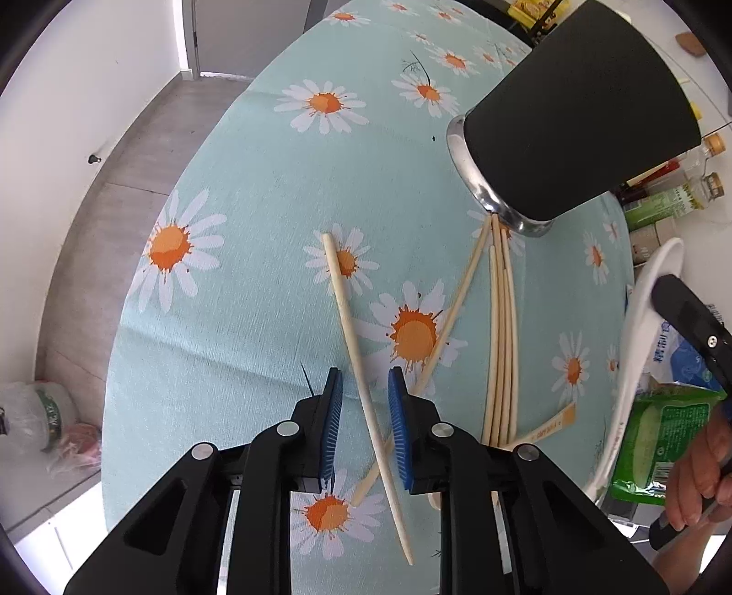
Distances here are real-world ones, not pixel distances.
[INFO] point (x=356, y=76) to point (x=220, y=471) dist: 251 millimeters.
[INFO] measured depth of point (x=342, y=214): 144 millimeters.
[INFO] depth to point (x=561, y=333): 185 millimeters.
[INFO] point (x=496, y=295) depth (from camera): 166 millimeters.
